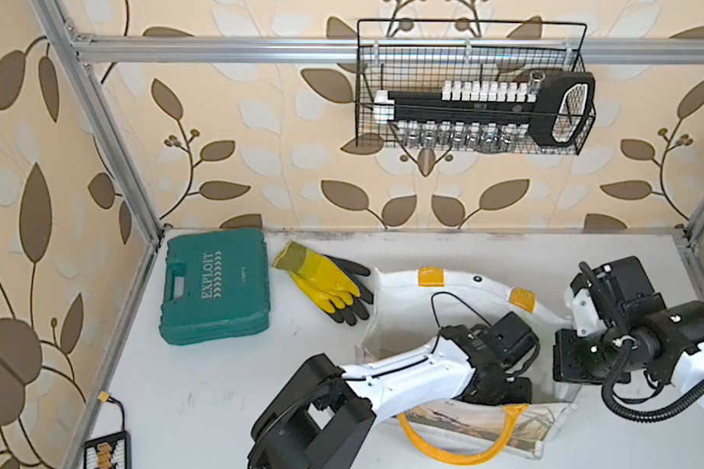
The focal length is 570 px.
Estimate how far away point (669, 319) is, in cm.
57.1
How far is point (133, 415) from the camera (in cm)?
96.7
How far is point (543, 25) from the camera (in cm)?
91.6
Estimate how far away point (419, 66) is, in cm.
94.0
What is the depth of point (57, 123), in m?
0.936
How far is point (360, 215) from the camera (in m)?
1.231
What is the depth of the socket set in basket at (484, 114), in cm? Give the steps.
Edge pixels: (484, 80), (484, 147)
Actual span ≈ 10.4 cm
Apparent span = 147 − 80 = 67 px
Depth = focal length × actual span ÷ apparent span = 570 × 10.4 ÷ 67 = 88.5 cm
